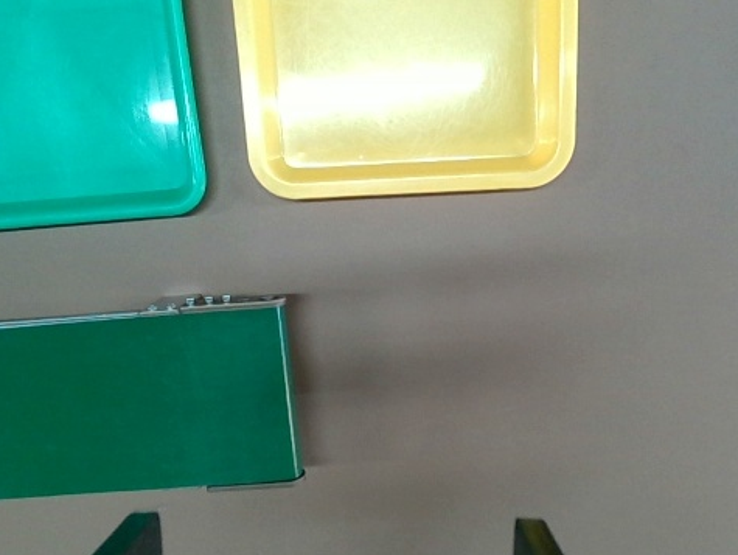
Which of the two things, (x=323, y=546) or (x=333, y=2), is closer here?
(x=333, y=2)

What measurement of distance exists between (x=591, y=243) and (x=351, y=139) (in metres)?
0.229

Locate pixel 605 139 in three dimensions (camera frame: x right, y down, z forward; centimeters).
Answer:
(20.2, -11.8, 51.5)

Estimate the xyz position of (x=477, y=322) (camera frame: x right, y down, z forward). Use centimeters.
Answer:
(9.9, 4.1, 54.5)

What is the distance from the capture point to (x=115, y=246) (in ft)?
1.763

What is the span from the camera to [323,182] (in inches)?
19.75

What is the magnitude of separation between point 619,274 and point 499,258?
110 millimetres

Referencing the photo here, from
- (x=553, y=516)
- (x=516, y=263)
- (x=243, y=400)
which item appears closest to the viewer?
(x=243, y=400)

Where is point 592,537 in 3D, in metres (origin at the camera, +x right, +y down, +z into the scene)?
(0.226, 0.261, 0.583)

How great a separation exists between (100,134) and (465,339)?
1.192 feet

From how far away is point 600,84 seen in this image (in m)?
0.507

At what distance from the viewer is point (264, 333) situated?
48.1 centimetres

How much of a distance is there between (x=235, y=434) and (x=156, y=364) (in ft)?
0.282

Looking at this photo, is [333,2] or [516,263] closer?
[333,2]

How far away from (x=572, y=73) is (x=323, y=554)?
0.498 m

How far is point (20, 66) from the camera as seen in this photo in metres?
0.511

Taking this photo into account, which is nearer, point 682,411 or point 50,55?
point 50,55

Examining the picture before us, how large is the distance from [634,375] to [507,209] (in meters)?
0.200

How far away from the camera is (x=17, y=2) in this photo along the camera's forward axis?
502 millimetres

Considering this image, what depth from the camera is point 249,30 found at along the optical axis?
1.580 ft

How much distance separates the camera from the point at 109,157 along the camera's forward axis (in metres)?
0.523

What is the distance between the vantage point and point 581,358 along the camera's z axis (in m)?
0.550

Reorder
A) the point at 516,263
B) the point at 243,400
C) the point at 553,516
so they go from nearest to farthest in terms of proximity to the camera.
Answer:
the point at 243,400, the point at 516,263, the point at 553,516
